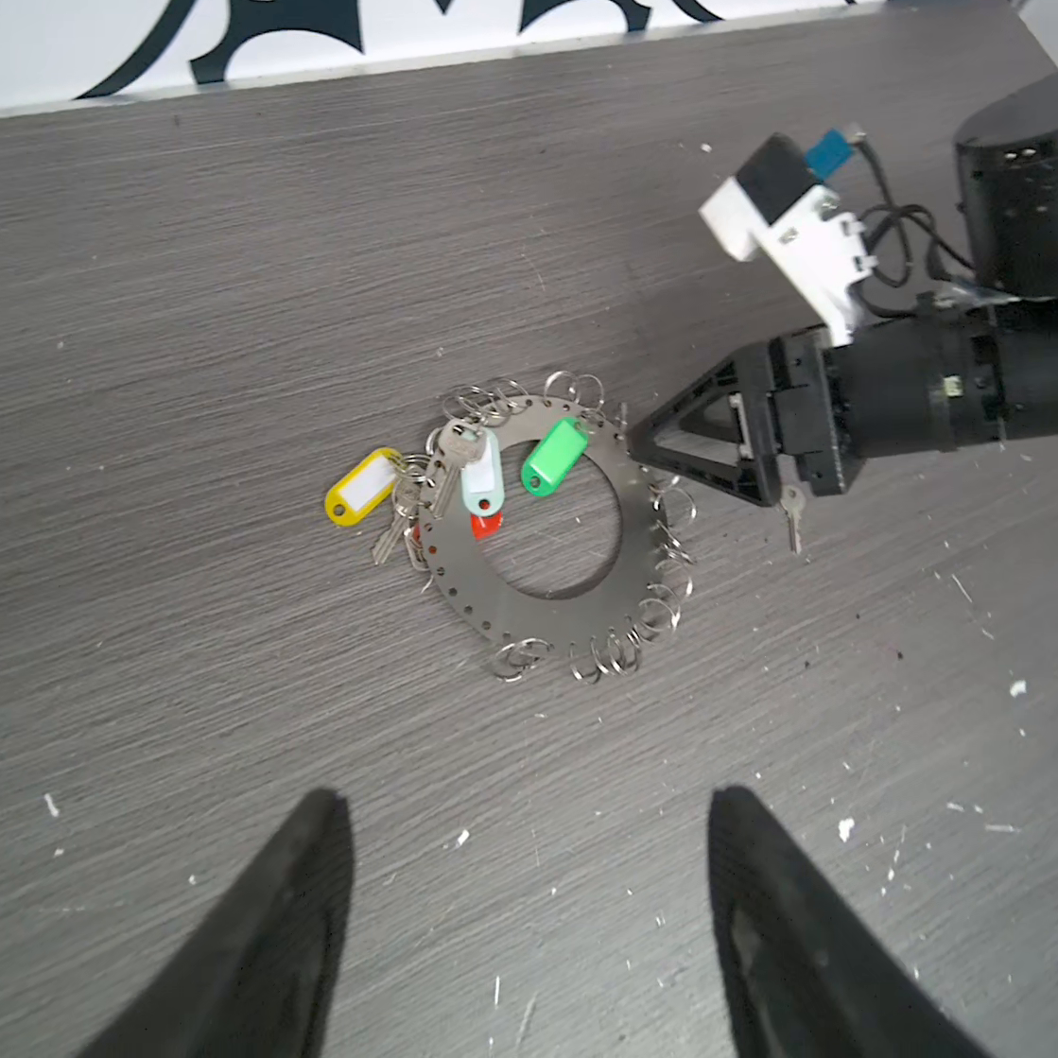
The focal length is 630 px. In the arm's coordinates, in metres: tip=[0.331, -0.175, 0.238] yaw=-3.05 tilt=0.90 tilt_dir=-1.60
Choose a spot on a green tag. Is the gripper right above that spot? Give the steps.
Green tag: at (559, 449)
Where the gripper would land: (447, 791)
Offset right in the image ≈ 0.056 m
Offset up in the image ≈ 0.164 m
Image right, in the arm's axes = (cos(yaw), sin(yaw)) = (cos(-3.05), sin(-3.05)) = (-0.996, -0.091)
Image up, in the arm's axes = (-sin(yaw), cos(yaw)) = (0.091, -0.996)
Move = offset right × image right + offset up × image up = 0.056 × (-0.996, -0.091) + 0.164 × (0.091, -0.996) = (-0.041, -0.168) m
New position = tip + move = (0.331, -0.175) + (-0.041, -0.168) = (0.290, -0.343) m
Length of the move = √((-0.041)² + (-0.168)²) = 0.173 m
Lined up (within 0.02 m)? 0.173 ≥ 0.02, so no
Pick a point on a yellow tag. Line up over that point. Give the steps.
Yellow tag: at (363, 488)
Where the gripper would land: (447, 791)
Offset right in the image ≈ -0.051 m
Offset up in the image ≈ 0.138 m
Image right, in the arm's axes = (cos(yaw), sin(yaw)) = (cos(-3.05), sin(-3.05)) = (-0.996, -0.091)
Image up, in the arm's axes = (-sin(yaw), cos(yaw)) = (0.091, -0.996)
Move = offset right × image right + offset up × image up = -0.051 × (-0.996, -0.091) + 0.138 × (0.091, -0.996) = (0.063, -0.133) m
New position = tip + move = (0.331, -0.175) + (0.063, -0.133) = (0.394, -0.308) m
Length of the move = √(0.063² + (-0.133)²) = 0.147 m
Lined up already (within 0.02 m)? 0.147 ≥ 0.02, so no
